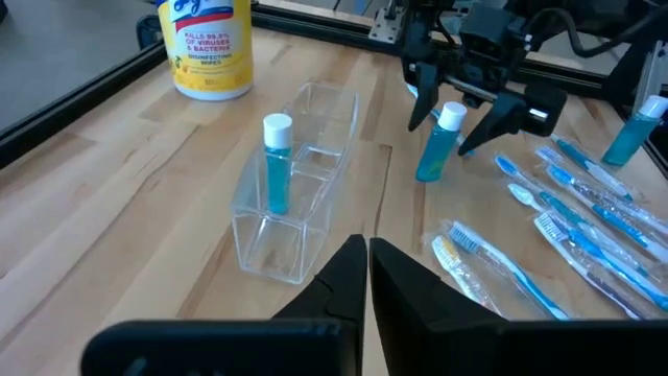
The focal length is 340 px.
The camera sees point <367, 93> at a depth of 53.3 cm.
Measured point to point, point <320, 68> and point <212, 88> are 20.4 cm apart.
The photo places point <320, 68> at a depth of 57.3 cm.
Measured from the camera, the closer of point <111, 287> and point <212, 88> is point <111, 287>.
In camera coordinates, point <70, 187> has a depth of 32.9 cm.
